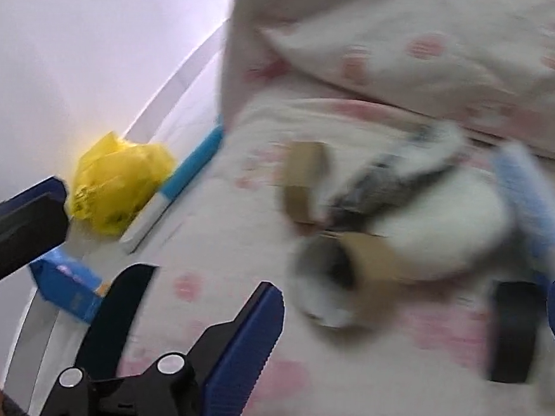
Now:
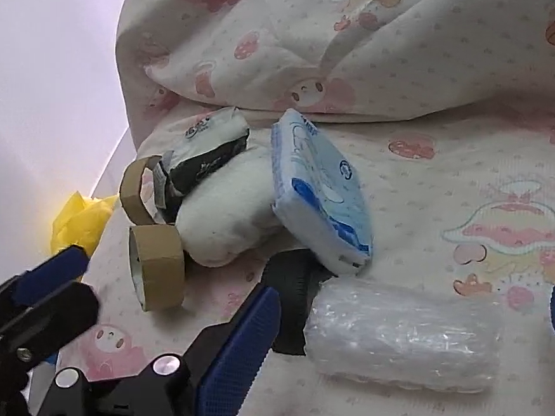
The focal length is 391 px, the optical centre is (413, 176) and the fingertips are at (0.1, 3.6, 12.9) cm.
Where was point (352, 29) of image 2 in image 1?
out of view
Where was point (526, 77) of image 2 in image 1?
out of view
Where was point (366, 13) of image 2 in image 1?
out of view
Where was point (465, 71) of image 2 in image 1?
out of view
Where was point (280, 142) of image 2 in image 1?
[523, 175]
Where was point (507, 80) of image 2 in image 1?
out of view
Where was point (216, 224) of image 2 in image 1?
[449, 247]
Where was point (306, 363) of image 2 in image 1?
[524, 391]
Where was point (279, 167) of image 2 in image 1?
[532, 202]
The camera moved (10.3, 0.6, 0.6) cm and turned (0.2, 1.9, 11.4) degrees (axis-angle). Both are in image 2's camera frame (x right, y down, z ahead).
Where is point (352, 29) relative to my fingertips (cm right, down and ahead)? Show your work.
In image 1: out of view, so can't triangulate
Depth by eye: about 20.6 cm
Right of the camera: about -3.4 cm
Down from the camera: about -8.2 cm
From the fingertips = (right, down, depth) - fingertips = (-3.4, -8.2, 20.6) - (0.1, 3.6, 12.9) = (-3.5, -11.8, 7.7) cm
If I closed now, would that point be between the fingertips? no
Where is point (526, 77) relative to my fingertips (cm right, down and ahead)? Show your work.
In image 1: out of view, so can't triangulate
Depth by eye: about 19.3 cm
Right of the camera: about 5.9 cm
Down from the camera: about -5.1 cm
From the fingertips = (right, down, depth) - fingertips = (5.9, -5.1, 19.3) - (0.1, 3.6, 12.9) = (5.8, -8.7, 6.4) cm
If I closed now, would that point be between the fingertips? no
